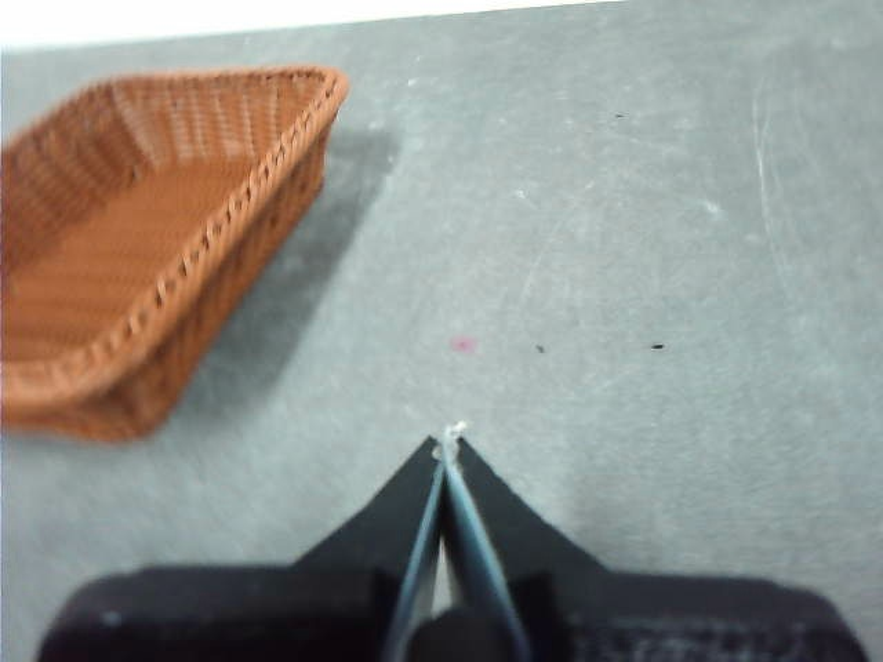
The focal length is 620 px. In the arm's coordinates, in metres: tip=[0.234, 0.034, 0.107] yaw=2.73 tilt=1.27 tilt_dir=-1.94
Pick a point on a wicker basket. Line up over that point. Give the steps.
Wicker basket: pixel (155, 192)
Going straight down, the gripper lands at: (488, 652)
Offset right in the image ≈ -0.207 m
Offset up in the image ≈ 0.294 m
Image right, in the arm's axes = (cos(yaw), sin(yaw)) = (cos(2.73), sin(2.73)) = (-0.916, 0.400)
Image up, in the arm's axes = (-sin(yaw), cos(yaw)) = (-0.400, -0.916)
Move = offset right * image right + offset up * image up = -0.207 * (-0.916, 0.400) + 0.294 * (-0.400, -0.916) = (0.072, -0.352) m
Target = tip + move = (0.234, 0.034) + (0.072, -0.352) = (0.306, -0.318) m
Distance to move = sqrt(0.072^2 + (-0.352)^2) = 0.359 m
Already lined up (within 0.02 m)? 0.359 >= 0.02, so no
